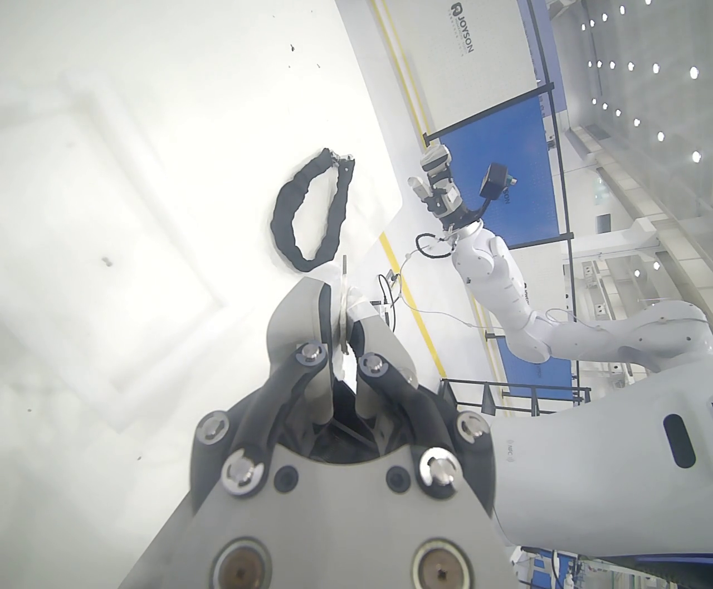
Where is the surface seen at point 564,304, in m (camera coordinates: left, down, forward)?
(-2.617, 0.128, 3.089)

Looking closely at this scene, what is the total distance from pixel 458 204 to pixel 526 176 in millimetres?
2670

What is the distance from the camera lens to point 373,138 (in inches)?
26.09

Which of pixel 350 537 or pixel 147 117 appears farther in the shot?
pixel 147 117

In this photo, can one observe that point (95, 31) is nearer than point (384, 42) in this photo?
Yes

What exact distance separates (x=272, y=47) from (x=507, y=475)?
0.800 m

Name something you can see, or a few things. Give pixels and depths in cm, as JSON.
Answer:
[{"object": "thin metal key", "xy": [344, 305], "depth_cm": 12.3}]

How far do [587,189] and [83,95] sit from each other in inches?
214.32

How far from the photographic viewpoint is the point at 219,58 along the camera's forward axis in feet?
1.086

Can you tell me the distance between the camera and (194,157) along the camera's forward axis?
30.1 centimetres

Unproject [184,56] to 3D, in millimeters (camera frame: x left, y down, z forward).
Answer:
(192, -281, 292)

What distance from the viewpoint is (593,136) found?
3737mm

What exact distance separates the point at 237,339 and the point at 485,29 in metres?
3.003

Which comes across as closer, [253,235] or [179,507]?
[179,507]

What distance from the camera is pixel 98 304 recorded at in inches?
8.38

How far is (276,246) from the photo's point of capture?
39.1 centimetres

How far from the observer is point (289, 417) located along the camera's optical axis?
3.00 inches

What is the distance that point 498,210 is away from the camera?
110.36 inches
